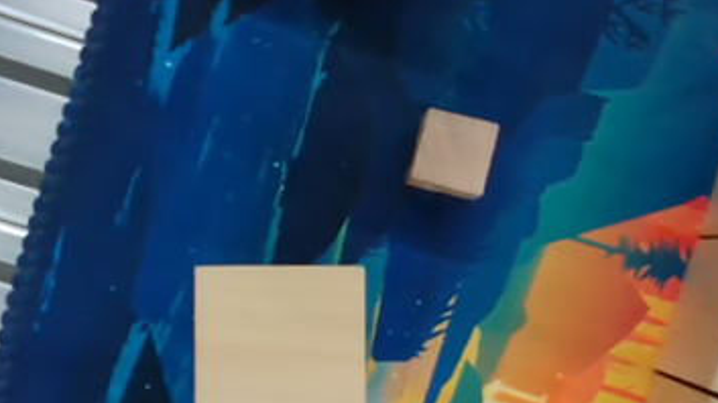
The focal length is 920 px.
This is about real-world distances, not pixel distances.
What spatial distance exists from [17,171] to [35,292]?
50 mm

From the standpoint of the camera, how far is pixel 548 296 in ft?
1.28

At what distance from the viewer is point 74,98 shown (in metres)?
0.39

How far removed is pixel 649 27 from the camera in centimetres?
39.7

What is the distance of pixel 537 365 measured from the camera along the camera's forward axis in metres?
0.39

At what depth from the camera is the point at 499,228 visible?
0.39m

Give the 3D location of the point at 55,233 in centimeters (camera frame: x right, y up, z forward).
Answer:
(-12.5, -1.3, 38.6)

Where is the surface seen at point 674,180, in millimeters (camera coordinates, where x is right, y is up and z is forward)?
(137, 9, 395)

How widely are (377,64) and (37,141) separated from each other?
14.4 centimetres

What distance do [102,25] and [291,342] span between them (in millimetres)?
160

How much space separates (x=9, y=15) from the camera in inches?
15.33

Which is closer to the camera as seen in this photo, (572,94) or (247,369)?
(247,369)

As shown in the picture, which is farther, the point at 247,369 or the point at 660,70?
the point at 660,70

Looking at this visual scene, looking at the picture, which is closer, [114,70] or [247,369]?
[247,369]

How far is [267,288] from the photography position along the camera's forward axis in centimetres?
32.8

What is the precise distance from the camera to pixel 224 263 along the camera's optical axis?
0.39 metres

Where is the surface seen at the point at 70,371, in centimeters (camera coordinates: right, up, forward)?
(-12.0, -7.1, 38.3)

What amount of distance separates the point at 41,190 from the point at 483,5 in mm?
200

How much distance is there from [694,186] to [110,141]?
0.25 metres

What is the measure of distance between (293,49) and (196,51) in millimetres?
40

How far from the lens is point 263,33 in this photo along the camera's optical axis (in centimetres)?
39.2
